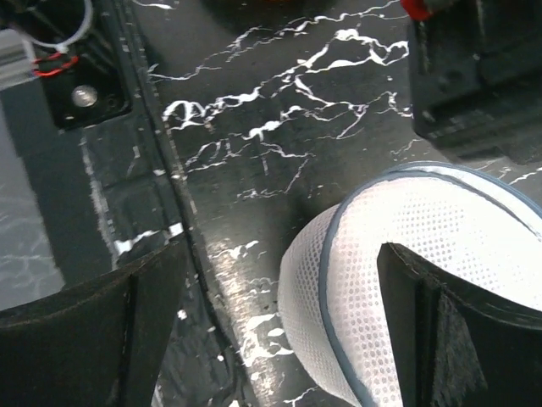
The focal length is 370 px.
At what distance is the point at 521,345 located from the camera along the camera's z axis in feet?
0.181

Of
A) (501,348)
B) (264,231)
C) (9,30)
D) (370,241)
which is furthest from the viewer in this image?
(9,30)

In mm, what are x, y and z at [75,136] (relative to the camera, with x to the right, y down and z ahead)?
(-175, -61, 346)

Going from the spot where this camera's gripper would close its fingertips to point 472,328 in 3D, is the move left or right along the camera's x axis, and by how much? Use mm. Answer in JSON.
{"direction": "right", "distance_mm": 36}

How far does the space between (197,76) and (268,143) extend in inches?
3.52

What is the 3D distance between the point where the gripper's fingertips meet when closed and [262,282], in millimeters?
182

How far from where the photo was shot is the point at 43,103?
0.350 metres

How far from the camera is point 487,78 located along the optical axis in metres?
0.065

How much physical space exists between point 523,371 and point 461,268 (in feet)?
0.495

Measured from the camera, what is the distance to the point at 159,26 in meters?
0.348

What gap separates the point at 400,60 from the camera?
330 mm

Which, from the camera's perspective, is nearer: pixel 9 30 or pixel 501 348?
pixel 501 348

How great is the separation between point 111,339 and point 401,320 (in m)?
0.086

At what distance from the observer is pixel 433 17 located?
7.8 centimetres

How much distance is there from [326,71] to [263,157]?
3.85 inches

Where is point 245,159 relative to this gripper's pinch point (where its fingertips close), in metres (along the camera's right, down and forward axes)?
(-0.027, -0.058, 0.184)

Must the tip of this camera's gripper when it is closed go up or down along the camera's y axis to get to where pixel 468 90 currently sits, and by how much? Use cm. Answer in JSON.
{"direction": "up", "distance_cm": 4.0}

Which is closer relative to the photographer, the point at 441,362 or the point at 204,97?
the point at 441,362

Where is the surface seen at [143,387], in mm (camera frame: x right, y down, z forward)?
(-37, 54, 110)

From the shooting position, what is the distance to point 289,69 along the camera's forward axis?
1.104ft

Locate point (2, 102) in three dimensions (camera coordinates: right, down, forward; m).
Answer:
(-0.242, -0.092, 0.353)

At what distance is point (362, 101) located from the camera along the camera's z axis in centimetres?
33.0

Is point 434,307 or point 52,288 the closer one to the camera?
point 434,307

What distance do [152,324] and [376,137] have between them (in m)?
0.266

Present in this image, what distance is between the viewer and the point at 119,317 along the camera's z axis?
3.75 inches

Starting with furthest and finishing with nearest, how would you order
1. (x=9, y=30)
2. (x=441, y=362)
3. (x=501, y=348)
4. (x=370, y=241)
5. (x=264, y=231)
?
(x=9, y=30) > (x=264, y=231) > (x=370, y=241) > (x=441, y=362) > (x=501, y=348)

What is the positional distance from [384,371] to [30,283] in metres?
0.313
